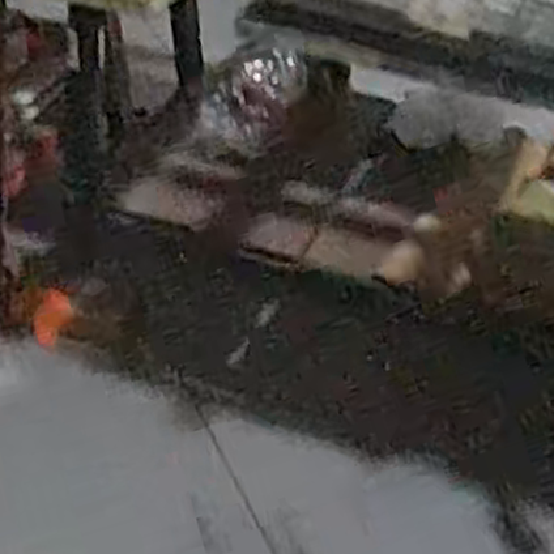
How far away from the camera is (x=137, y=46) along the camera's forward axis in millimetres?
2124

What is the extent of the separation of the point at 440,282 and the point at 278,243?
1.129 ft

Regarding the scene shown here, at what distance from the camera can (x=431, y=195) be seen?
1.88m

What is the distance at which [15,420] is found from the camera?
1.92 metres

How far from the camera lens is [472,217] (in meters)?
1.80

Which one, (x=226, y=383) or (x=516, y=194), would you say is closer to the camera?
(x=516, y=194)

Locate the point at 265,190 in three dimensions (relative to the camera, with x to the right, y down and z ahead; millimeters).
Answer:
(-21, -171, 2048)

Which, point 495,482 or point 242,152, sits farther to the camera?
point 242,152

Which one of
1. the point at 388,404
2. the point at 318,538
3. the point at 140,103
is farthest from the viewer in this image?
the point at 140,103

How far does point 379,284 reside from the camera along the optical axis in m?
1.88

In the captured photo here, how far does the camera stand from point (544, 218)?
5.624 feet

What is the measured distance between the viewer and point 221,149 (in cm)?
207.8

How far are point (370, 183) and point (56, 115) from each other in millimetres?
625

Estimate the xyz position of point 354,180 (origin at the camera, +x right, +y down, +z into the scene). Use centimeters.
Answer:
(14.8, -18.3, 197.4)

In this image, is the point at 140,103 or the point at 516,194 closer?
the point at 516,194

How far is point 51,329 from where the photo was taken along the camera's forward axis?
6.719 ft

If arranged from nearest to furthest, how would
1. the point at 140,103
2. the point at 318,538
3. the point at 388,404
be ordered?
1. the point at 318,538
2. the point at 388,404
3. the point at 140,103

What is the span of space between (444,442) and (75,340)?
74.2cm

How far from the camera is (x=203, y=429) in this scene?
1906 millimetres

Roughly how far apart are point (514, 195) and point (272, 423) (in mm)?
610

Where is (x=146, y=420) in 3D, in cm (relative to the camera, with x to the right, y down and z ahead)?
(-24.0, 26.5, 193.6)

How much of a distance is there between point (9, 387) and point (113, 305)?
0.25 meters

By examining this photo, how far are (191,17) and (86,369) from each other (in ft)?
2.47
